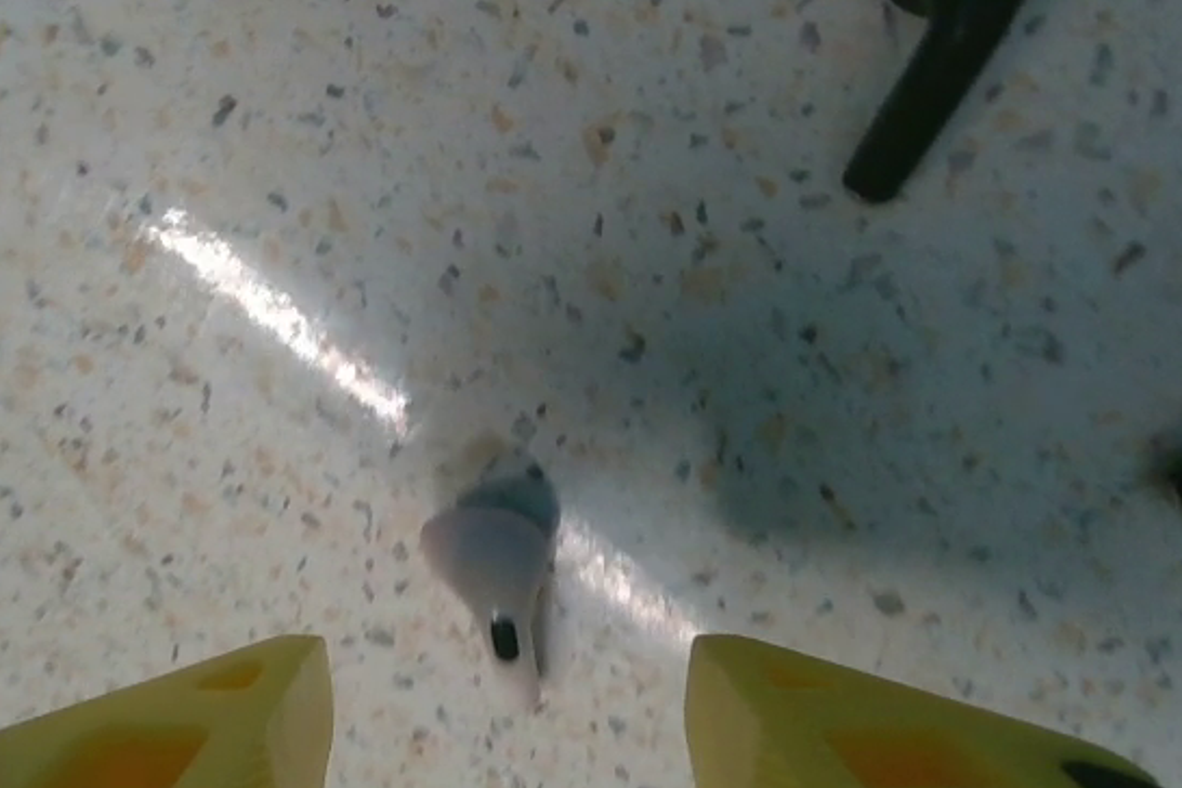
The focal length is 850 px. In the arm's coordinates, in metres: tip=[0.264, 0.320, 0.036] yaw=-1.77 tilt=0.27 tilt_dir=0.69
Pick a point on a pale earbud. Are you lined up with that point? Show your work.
Pale earbud: at (496, 572)
Where the gripper would land: (527, 614)
Error right in the image ≈ -0.004 m
Error up in the image ≈ 0.004 m
Image right, in the arm's axes = (cos(yaw), sin(yaw)) = (cos(-1.77), sin(-1.77)) = (-0.198, -0.980)
Image up, in the arm's axes = (-sin(yaw), cos(yaw)) = (0.980, -0.198)
Move = error right · image right + error up · image up = -0.004 · (-0.198, -0.980) + 0.004 · (0.980, -0.198) = (0.005, 0.003) m
Goal = tip + move = (0.264, 0.320) + (0.005, 0.003) = (0.269, 0.323) m
Distance to move = √(0.005² + 0.003²) = 0.006 m
Lined up (within 0.02 m)? 0.006 < 0.02, so yes
